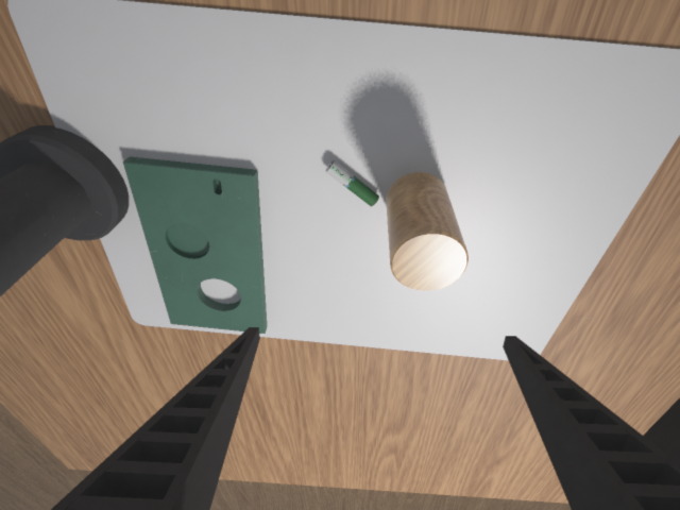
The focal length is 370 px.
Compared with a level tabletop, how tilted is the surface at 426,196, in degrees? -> 90
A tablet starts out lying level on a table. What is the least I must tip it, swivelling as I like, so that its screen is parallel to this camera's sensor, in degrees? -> 38
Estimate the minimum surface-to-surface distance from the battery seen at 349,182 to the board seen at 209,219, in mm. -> 52
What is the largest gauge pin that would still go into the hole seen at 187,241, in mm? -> 37
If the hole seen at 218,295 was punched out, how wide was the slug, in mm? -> 42
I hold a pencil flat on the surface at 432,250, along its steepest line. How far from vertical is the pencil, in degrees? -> 90
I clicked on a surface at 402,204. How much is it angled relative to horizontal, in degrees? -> 90
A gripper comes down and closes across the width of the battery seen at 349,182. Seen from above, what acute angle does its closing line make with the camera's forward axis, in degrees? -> 39
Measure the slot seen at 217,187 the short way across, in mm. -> 6
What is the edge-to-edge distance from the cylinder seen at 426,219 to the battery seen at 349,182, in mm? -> 6
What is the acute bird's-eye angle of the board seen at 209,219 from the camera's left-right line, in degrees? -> 85
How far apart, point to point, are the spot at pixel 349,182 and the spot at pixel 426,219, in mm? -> 73
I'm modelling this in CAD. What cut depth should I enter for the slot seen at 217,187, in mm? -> 7
